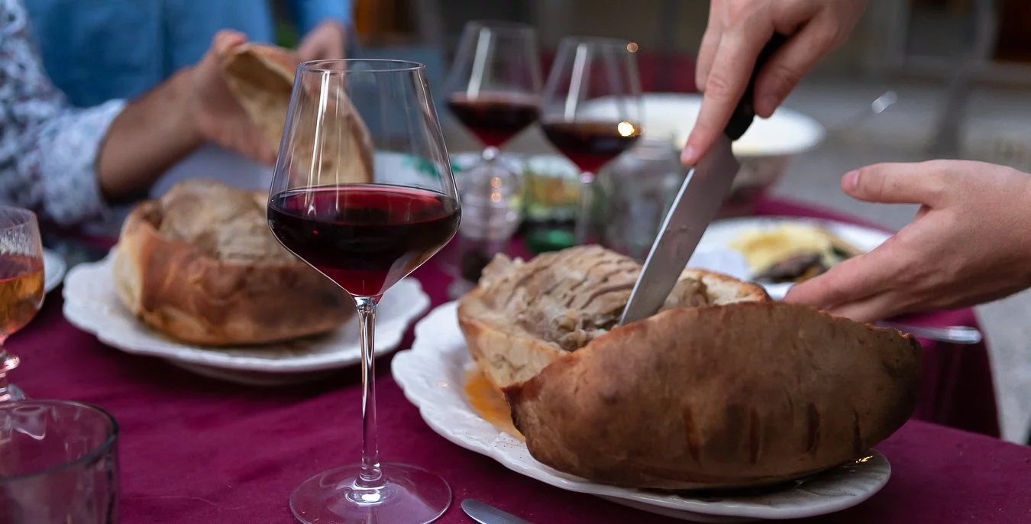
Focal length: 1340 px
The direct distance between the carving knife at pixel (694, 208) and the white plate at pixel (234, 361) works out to 35.1 centimetres.
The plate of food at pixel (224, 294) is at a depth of 100.4 centimetres.
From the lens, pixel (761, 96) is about 103.1 centimetres away.
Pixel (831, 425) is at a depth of 80.0 centimetres.
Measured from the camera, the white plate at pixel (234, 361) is 98.1 centimetres away.
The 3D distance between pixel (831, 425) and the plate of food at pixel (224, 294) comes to 46.0 centimetres.
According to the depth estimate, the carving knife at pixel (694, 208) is 93.8 centimetres from the camera.
